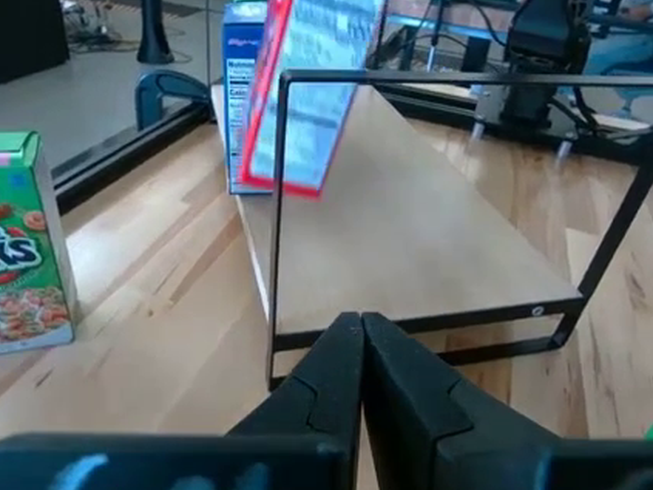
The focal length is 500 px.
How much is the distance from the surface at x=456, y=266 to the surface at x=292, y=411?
28.1 centimetres
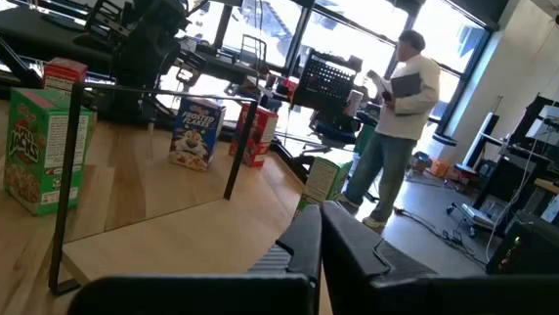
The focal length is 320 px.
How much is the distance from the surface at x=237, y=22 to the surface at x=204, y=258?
356.3 centimetres
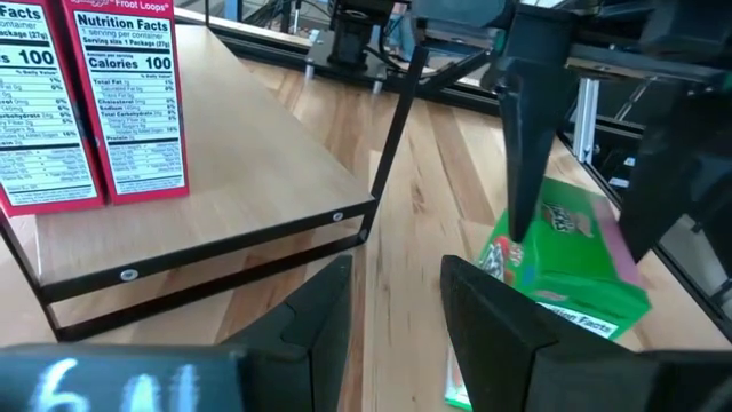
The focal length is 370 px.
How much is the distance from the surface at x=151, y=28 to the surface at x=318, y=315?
17.1 centimetres
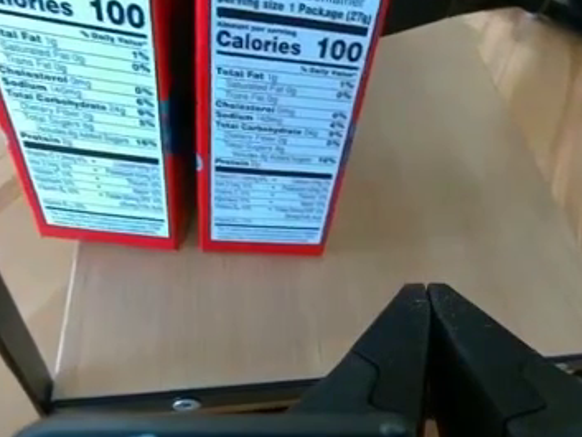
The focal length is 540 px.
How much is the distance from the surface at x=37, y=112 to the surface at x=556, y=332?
18.0 centimetres
